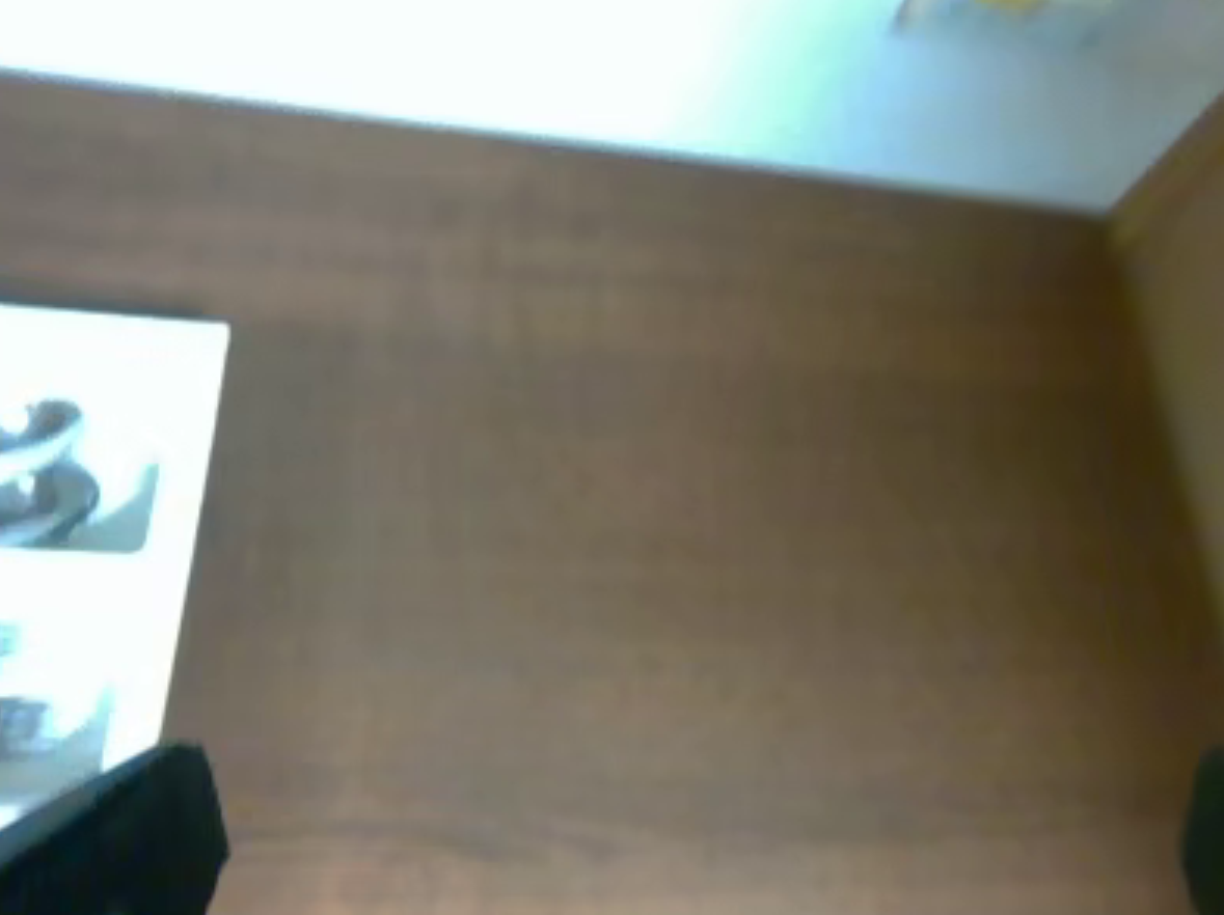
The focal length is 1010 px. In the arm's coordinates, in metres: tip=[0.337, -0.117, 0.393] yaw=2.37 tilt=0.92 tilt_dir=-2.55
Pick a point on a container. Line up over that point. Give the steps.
Container: pixel (175, 518)
Going straight down, the gripper lands at: (449, 897)
Offset right in the picture ~ -0.139 m
Offset up in the picture ~ 0.150 m
Picture right, in the arm's axes = (cos(yaw), sin(yaw)) = (cos(2.37), sin(2.37)) = (-0.717, 0.697)
Picture up, in the arm's axes = (-sin(yaw), cos(yaw)) = (-0.697, -0.717)
Move = offset right * picture right + offset up * picture up = -0.139 * (-0.717, 0.697) + 0.150 * (-0.697, -0.717) = (-0.005, -0.204) m
Target = tip + move = (0.337, -0.117) + (-0.005, -0.204) = (0.332, -0.321) m
Distance to move = sqrt((-0.005)**2 + (-0.204)**2) = 0.204 m
Lined up before the move (within 0.02 m)? 0.204 >= 0.02, so no
